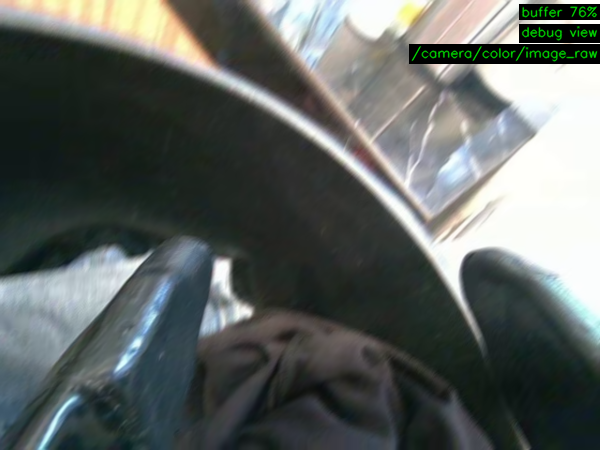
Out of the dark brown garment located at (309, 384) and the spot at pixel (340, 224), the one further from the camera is the spot at pixel (340, 224).
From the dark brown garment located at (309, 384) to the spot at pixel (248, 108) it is 13.6 centimetres.
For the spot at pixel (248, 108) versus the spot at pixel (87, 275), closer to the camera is the spot at pixel (248, 108).
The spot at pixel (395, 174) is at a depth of 40.8 centimetres.
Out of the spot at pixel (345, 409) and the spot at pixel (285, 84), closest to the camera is the spot at pixel (345, 409).
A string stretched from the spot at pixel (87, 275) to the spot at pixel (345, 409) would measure 19.3 centimetres.
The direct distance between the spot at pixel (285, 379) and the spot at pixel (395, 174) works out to 29.9 centimetres.
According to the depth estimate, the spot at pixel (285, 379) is 15.1 centimetres from the camera.
